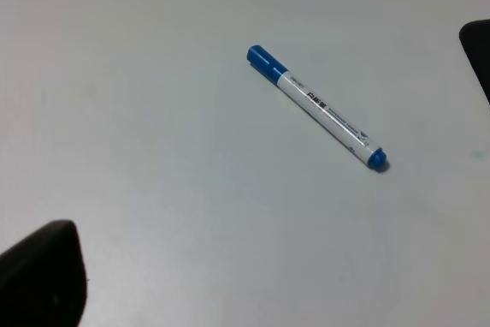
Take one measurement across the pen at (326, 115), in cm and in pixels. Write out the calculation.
Physical size ≈ 14.0 cm
Edge pixels: (249, 48), (384, 166)
Size in the image = √((384 - 249)² + (166 - 48)²) = 179 px
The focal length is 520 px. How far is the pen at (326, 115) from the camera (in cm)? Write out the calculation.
Distance = focal length · physical size / size in the image = 520 · 14.0 / 179 = 40.7 cm
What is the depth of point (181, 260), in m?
0.335
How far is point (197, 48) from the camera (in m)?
0.429
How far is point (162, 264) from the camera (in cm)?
33.3
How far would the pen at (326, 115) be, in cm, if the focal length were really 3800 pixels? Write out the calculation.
Distance = focal length · physical size / size in the image = 3800 · 14.0 / 179 = 297.2 cm
